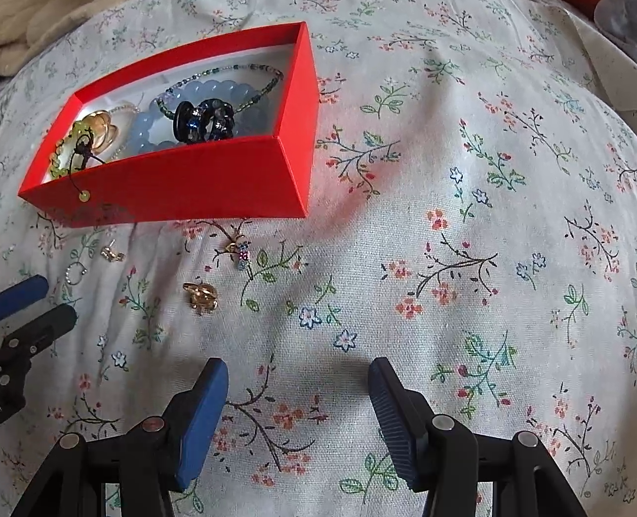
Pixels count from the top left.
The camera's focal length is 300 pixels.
Estimate the distance from the camera to point <379, 83>. Answer in inches. -> around 7.1 inches
Can you tell if point <372, 211> is more than 10 inches away from the camera? -> no
Between point <233, 223> and point <372, 211>, what's the distance? Answer in inches. -> around 2.7 inches
Depth reading at point <114, 447>? Answer in inches. -> around 2.3 inches
Measured from the camera, is point <188, 325> farther than point <455, 153>? -> no
